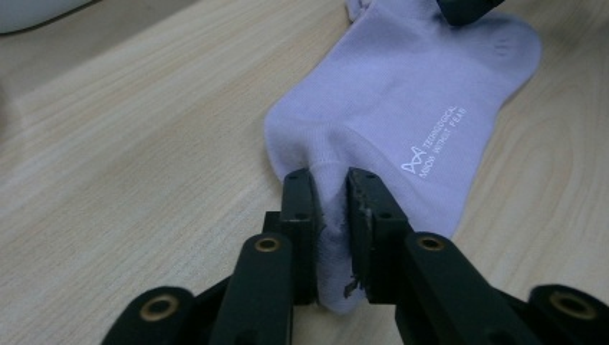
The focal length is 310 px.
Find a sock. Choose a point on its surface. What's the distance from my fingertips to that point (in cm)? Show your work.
Where the fingertips would meet: at (331, 193), depth ≈ 11.4 cm
Sock: at (389, 111), depth ≈ 13.0 cm
Forward = object depth − fingertip depth = 13.0 − 11.4 = 1.6 cm
Right of the fingertips ≈ 2.6 cm
Down from the fingertips ≈ -3.3 cm
Distance = √(forward² + right² + down²) = √(1.6² + 2.6² + (-3.3)²) = 4.5 cm
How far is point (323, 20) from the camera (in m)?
0.17
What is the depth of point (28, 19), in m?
0.13
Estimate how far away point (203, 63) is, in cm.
14.2
